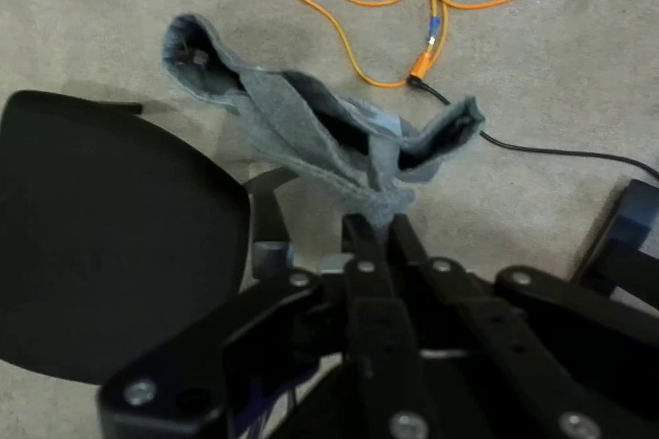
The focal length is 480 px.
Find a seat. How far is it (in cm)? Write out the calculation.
Location: (113, 231)
Edges: (84, 382), (137, 117)
Size in the image = √((137 − 84)² + (382 − 117)²) = 270 px
Real size ≈ 45.0 cm
Distance from the camera = focal length × real size ÷ size in the image = 480 × 45.0 ÷ 270 = 80.0 cm
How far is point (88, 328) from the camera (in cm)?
78.5
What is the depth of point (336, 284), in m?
0.128
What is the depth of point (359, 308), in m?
0.102
